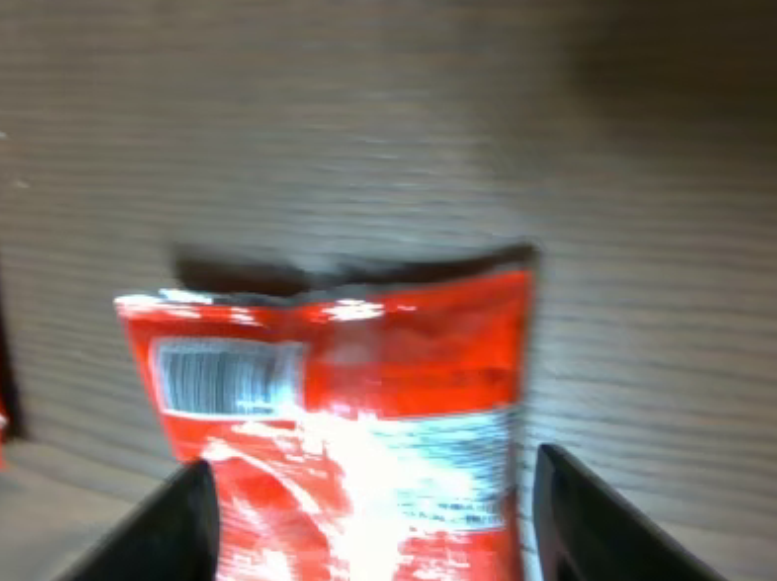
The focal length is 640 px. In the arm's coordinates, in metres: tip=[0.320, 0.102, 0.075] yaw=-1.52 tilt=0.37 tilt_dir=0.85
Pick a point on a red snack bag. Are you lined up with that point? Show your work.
Red snack bag: at (341, 396)
Where the gripper would land: (430, 376)
Error right in the picture ≈ -0.021 m
Error up in the picture ≈ -0.006 m
Picture right, in the arm's axes = (cos(yaw), sin(yaw)) = (cos(-1.52), sin(-1.52)) = (0.051, -0.999)
Picture up, in the arm's axes = (-sin(yaw), cos(yaw)) = (0.999, 0.051)
Move = error right × picture right + error up × picture up = -0.021 × (0.051, -0.999) + (-0.006) × (0.999, 0.051) = (-0.007, 0.021) m
Goal = tip + move = (0.320, 0.102) + (-0.007, 0.021) = (0.313, 0.123) m
Distance to move = √((-0.007)² + 0.021²) = 0.022 m
Lined up (within 0.02 m)? 0.022 ≥ 0.02, so no
